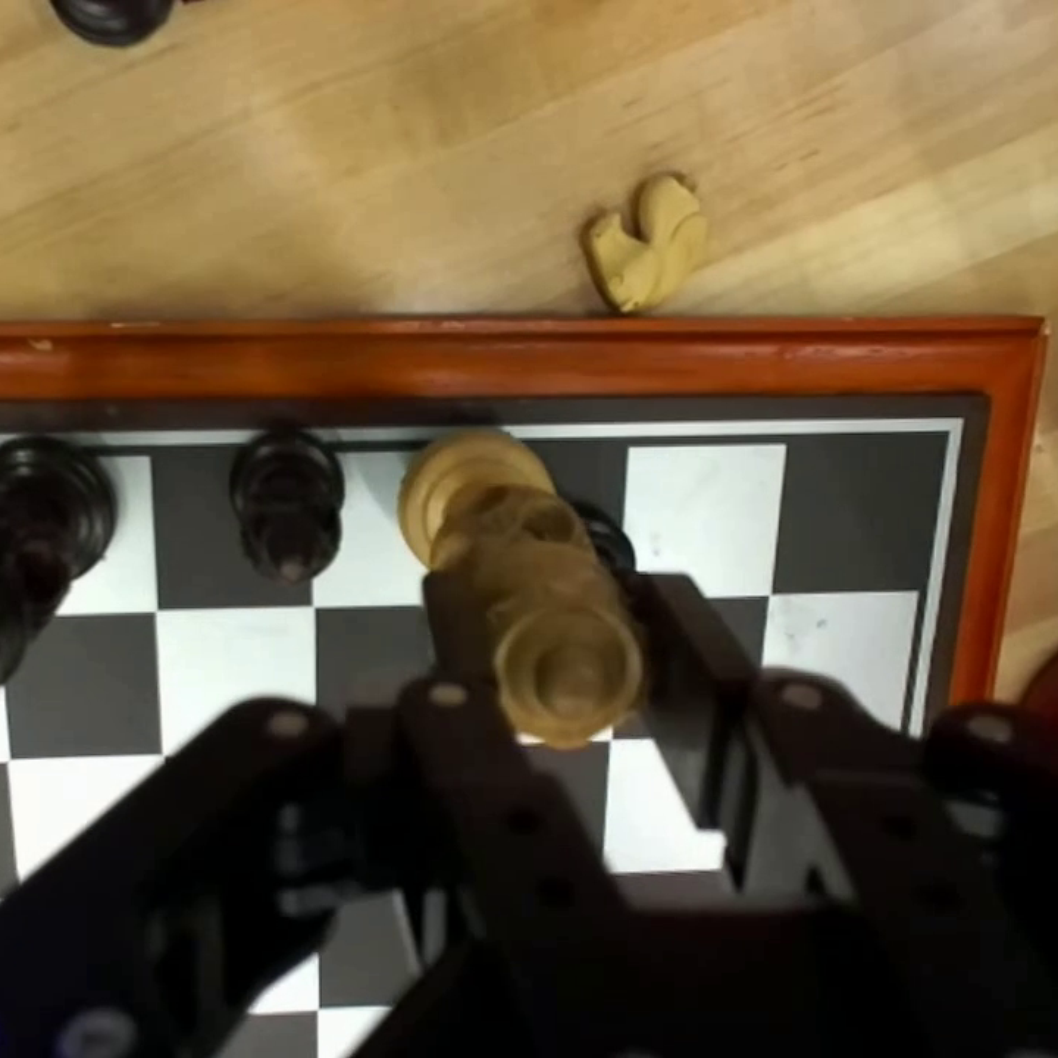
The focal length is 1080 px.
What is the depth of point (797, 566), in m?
0.279
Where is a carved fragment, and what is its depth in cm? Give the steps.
Position in the image: (650, 243)
Edges: (596, 284), (701, 209)
Span in the image = √((701 − 596)² + (284 − 209)²) = 129 px
Real span ≈ 3.1 cm
Distance = focal length × real span / span in the image = 1080 × 3.1 / 129 = 26.0 cm
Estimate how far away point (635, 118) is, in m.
0.270
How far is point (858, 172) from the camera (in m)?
0.277
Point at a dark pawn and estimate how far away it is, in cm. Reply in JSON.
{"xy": [287, 506], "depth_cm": 21.5}
